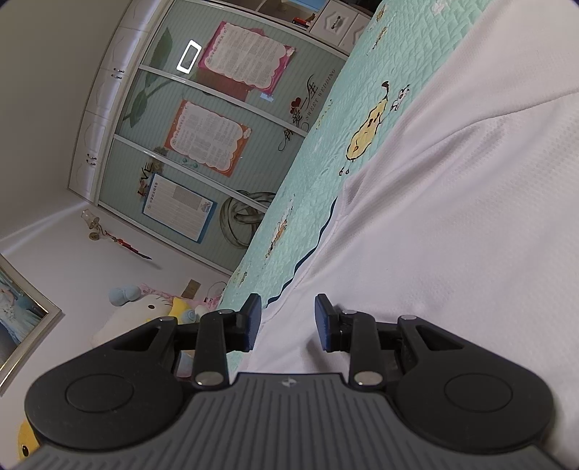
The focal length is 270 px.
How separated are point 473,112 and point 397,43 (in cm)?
31.3

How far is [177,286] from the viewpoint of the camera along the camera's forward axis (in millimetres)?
1978

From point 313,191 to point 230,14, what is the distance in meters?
2.029

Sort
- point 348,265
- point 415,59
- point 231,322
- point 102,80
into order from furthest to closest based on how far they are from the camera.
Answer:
point 102,80, point 415,59, point 348,265, point 231,322

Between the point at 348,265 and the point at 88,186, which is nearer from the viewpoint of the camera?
the point at 348,265

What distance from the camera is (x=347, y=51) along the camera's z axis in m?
1.593

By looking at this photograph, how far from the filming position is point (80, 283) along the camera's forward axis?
1.432 metres

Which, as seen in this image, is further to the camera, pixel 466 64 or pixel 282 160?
pixel 282 160

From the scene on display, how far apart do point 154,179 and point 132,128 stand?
50.9 cm

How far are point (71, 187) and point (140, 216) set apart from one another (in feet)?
3.119

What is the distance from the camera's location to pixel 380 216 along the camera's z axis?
144mm

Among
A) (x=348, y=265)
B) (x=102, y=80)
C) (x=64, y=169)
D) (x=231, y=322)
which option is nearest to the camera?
(x=231, y=322)

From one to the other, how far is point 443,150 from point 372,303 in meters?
0.082

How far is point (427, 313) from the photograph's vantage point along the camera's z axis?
0.287ft

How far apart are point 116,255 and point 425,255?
2.286 meters

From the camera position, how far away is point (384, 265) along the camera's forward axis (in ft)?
0.413

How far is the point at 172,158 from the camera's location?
199.7cm

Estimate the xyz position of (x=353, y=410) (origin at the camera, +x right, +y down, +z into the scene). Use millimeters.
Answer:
(13, 38, 49)

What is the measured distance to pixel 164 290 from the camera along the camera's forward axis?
6.143 feet

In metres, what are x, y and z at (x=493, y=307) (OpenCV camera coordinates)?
(0.066, 0.023, 0.068)

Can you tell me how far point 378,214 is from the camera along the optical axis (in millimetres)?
147

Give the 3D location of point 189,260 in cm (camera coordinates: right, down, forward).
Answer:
(-92.6, 20.7, 231.9)
